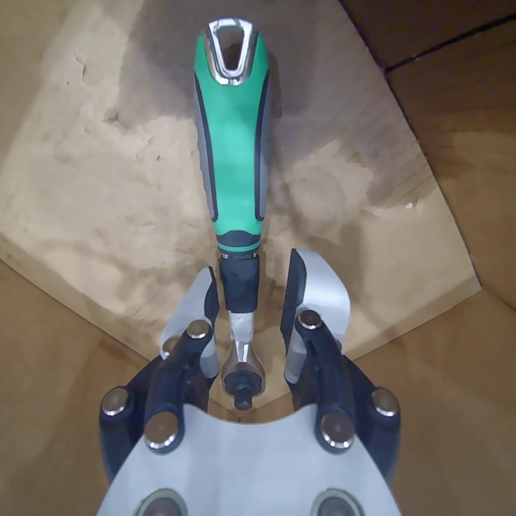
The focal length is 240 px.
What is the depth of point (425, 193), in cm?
11.7
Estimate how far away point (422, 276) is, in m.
0.141
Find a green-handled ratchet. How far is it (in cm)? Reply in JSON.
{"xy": [232, 85], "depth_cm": 7.6}
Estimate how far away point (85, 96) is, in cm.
9.7
